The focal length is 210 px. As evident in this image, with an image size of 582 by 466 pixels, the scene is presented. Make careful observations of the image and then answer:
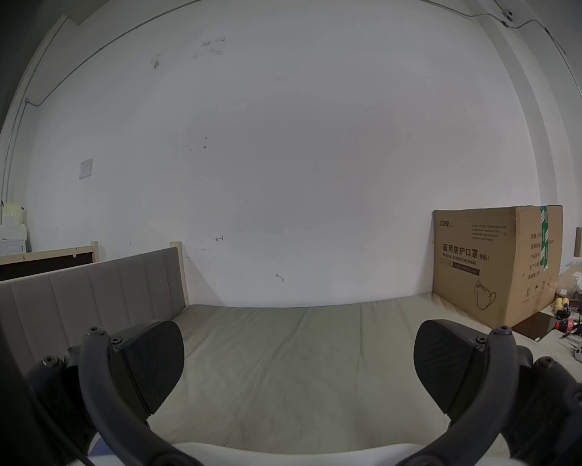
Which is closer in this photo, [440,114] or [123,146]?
[440,114]

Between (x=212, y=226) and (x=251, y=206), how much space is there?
258mm

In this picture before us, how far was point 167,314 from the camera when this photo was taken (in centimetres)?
92.9

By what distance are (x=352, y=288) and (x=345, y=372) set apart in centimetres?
61.2

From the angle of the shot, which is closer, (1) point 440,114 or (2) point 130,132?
(1) point 440,114

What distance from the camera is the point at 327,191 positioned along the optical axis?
1097 millimetres

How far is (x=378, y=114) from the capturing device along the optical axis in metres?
1.040

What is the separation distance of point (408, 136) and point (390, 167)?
25.0 cm

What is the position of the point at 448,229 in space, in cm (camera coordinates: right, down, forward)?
(84.9, -0.7, 92.1)

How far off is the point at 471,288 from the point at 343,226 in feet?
2.436

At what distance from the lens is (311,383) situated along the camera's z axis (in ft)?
1.697

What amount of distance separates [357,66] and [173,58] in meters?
1.415

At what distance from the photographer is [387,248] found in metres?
1.093

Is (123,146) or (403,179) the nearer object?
(403,179)

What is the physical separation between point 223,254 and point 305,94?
41.63 inches

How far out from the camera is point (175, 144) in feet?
3.715

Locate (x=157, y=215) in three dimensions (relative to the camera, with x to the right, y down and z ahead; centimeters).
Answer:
(-85.2, -9.7, 116.5)

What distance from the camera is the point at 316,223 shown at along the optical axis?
111.1 centimetres

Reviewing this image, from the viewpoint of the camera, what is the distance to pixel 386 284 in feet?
3.623

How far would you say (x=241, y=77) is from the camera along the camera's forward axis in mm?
1080

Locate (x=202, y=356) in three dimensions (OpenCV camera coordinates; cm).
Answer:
(-32.4, 45.6, 64.4)
